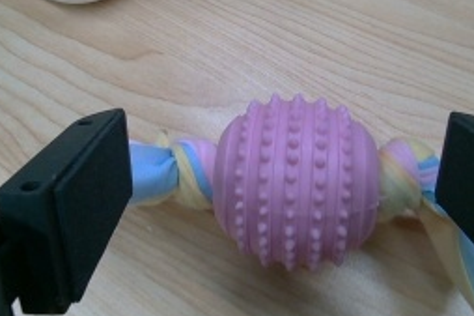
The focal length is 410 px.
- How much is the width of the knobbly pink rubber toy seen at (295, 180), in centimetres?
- approximately 4.8 centimetres
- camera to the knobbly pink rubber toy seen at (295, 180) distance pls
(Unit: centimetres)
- approximately 11.1 centimetres
